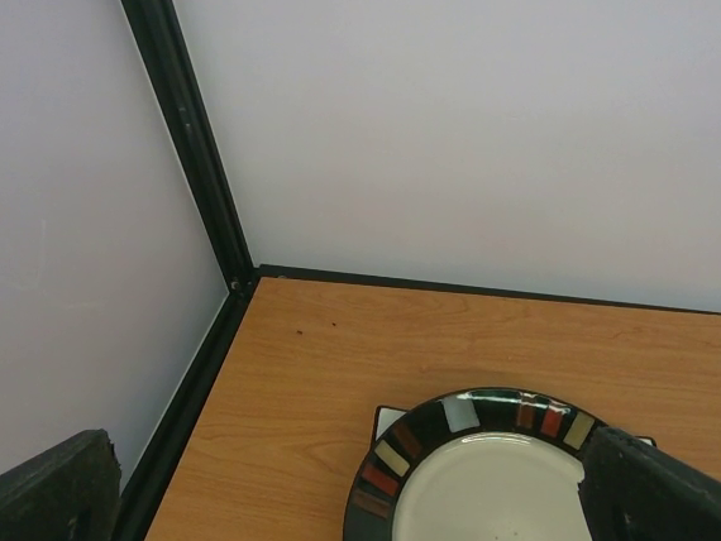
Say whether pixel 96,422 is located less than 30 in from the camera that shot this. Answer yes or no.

Yes.

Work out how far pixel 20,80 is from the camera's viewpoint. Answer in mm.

308 mm.

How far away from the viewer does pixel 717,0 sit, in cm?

33.5 cm.

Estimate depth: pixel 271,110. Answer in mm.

464 mm.

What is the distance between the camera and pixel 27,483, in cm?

6.7 cm.

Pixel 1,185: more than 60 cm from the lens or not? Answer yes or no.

No.

